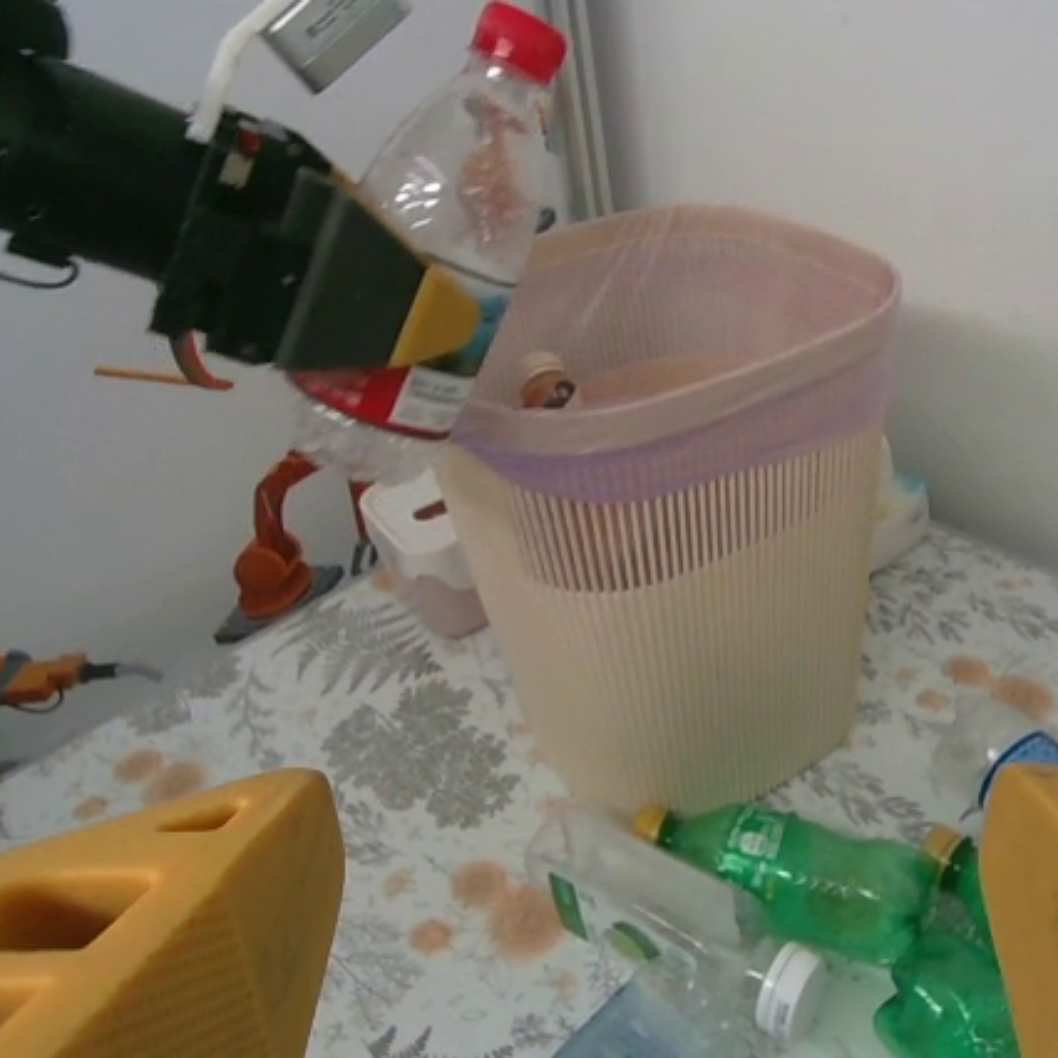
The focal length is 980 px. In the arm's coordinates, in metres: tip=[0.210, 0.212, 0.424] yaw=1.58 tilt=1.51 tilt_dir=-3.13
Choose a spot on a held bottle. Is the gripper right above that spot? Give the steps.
Held bottle: at (468, 165)
Where the gripper would land: below the picture
Error right in the picture ≈ -0.065 m
Error up in the picture ≈ 0.276 m
Picture right, in the arm's axes = (cos(yaw), sin(yaw)) = (cos(1.58), sin(1.58)) = (-0.009, 1.000)
Picture up, in the arm's axes = (-sin(yaw), cos(yaw)) = (-1.000, -0.009)
Move = error right × picture right + error up × picture up = -0.065 × (-0.009, 1.000) + 0.276 × (-1.000, -0.009) = (-0.275, -0.067) m
New position = tip + move = (0.210, 0.212) + (-0.275, -0.067) = (-0.065, 0.145) m
Distance to move = √((-0.275)² + (-0.067)²) = 0.283 m
Lined up (within 0.02 m)? 0.283 ≥ 0.02, so no
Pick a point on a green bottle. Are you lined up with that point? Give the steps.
Green bottle: at (853, 872)
Where the gripper would land: below the picture
Error right in the picture ≈ 0.061 m
Error up in the picture ≈ 0.258 m
Picture right, in the arm's axes = (cos(yaw), sin(yaw)) = (cos(1.58), sin(1.58)) = (-0.009, 1.000)
Picture up, in the arm's axes = (-sin(yaw), cos(yaw)) = (-1.000, -0.009)
Move = error right × picture right + error up × picture up = 0.061 × (-0.009, 1.000) + 0.258 × (-1.000, -0.009) = (-0.259, 0.059) m
New position = tip + move = (0.210, 0.212) + (-0.259, 0.059) = (-0.049, 0.271) m
Distance to move = √((-0.259)² + 0.059²) = 0.266 m
Lined up (within 0.02 m)? 0.266 ≥ 0.02, so no
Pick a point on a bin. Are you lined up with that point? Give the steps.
Bin: at (679, 540)
Where the gripper would land: below the picture
Error right in the picture ≈ -0.009 m
Error up in the picture ≈ 0.315 m
Picture right, in the arm's axes = (cos(yaw), sin(yaw)) = (cos(1.58), sin(1.58)) = (-0.009, 1.000)
Picture up, in the arm's axes = (-sin(yaw), cos(yaw)) = (-1.000, -0.009)
Move = error right × picture right + error up × picture up = -0.009 × (-0.009, 1.000) + 0.315 × (-1.000, -0.009) = (-0.315, -0.012) m
New position = tip + move = (0.210, 0.212) + (-0.315, -0.012) = (-0.105, 0.200) m
Distance to move = √((-0.315)² + (-0.012)²) = 0.315 m
Lined up (within 0.02 m)? 0.315 ≥ 0.02, so no
